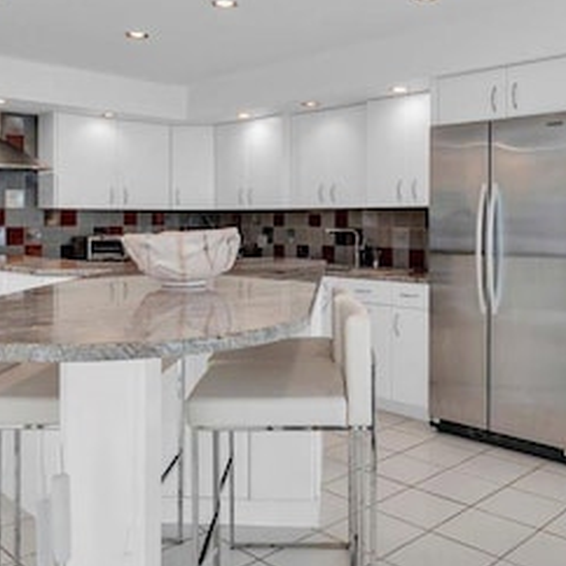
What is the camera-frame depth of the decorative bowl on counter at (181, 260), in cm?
203.3
